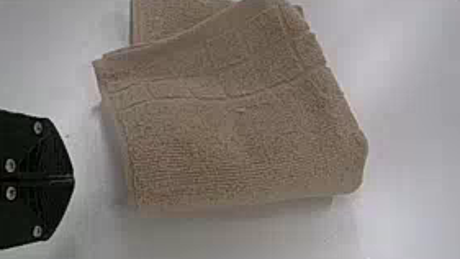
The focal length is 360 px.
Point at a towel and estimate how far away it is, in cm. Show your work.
Location: (233, 112)
Edges: (102, 106), (337, 83)
Size in pixels = √((337 - 102)² + (106 - 83)²) = 236 px
True size ≈ 20.6 cm
Distance = focal length · true size / size in pixels = 360 · 20.6 / 236 = 31.4 cm
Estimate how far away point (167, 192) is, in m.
0.24
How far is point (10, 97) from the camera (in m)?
0.27
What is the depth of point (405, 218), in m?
0.29
